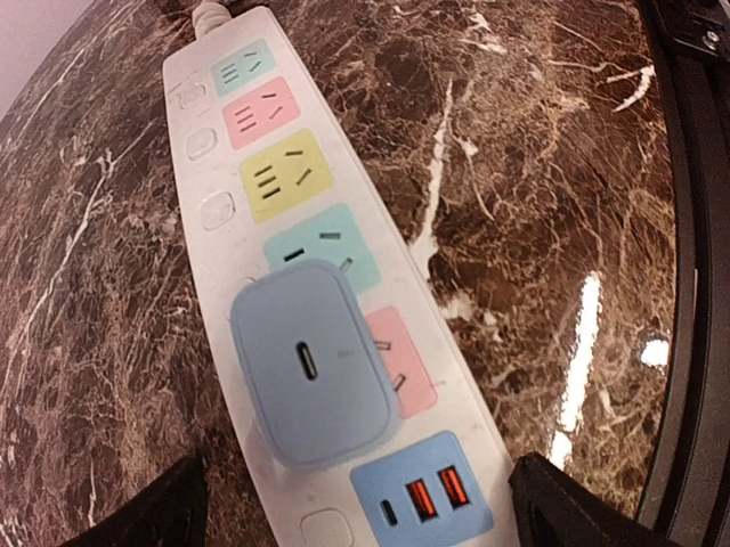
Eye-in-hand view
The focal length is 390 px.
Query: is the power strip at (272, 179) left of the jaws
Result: yes
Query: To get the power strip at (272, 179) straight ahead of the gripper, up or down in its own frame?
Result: up
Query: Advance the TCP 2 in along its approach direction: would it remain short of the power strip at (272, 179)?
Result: yes
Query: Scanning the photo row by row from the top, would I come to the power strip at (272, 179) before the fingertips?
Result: yes
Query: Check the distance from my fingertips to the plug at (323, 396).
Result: about 3.7 cm
